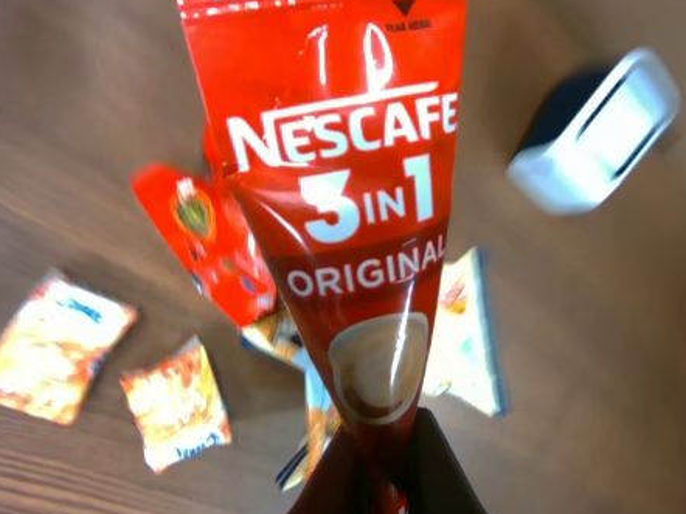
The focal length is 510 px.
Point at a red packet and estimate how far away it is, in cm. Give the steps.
Position in the image: (196, 215)
Edges: (163, 165), (261, 314)
Span in the image = sqrt((261 - 163)^2 + (314 - 165)^2) = 178 px
Physical span: about 10.8 cm
Depth = focal length * physical span / span in the image = 510 * 10.8 / 178 = 30.9 cm
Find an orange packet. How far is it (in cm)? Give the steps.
Position in the image: (171, 390)
Edges: (160, 362), (192, 454)
Span in the image = sqrt((192 - 160)^2 + (454 - 362)^2) = 97 px
Physical span: about 6.2 cm
Depth = focal length * physical span / span in the image = 510 * 6.2 / 97 = 32.6 cm
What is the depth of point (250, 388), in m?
0.367
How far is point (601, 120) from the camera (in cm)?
42.6
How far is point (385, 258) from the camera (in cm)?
6.9
